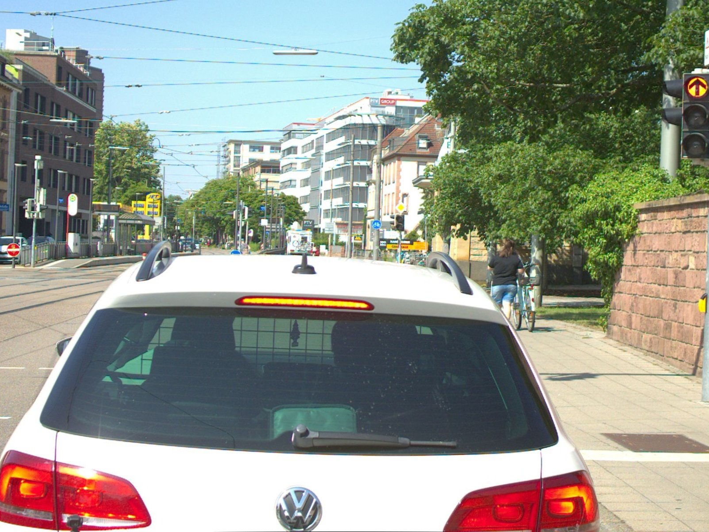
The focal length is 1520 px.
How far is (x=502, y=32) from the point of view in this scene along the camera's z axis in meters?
25.3

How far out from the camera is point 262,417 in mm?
3701

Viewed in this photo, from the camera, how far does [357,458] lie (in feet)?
12.2

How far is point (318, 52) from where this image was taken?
190ft

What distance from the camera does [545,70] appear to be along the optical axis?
1047 inches

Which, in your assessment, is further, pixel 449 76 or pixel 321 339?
pixel 449 76

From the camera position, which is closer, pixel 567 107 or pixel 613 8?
pixel 613 8

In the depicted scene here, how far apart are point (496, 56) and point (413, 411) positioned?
2299 cm

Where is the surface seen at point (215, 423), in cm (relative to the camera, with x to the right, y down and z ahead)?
(-34, 38, 366)

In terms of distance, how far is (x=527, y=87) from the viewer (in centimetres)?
2925

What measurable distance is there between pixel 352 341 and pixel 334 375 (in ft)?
0.67

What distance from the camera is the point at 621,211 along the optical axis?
71.8ft

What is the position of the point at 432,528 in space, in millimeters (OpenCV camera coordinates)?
(185, 623, 3632)

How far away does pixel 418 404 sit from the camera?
3759 mm

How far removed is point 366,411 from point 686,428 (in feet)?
30.8

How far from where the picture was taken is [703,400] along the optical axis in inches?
600

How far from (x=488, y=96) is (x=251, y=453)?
25769 millimetres

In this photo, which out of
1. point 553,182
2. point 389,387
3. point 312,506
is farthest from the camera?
point 553,182

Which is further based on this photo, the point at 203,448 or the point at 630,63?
the point at 630,63

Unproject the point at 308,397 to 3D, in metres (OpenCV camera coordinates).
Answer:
(-0.11, 0.32, 3.72)

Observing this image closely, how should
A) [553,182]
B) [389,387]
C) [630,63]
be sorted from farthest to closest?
[553,182] → [630,63] → [389,387]

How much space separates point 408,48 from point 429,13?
788 mm

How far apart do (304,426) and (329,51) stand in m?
54.9
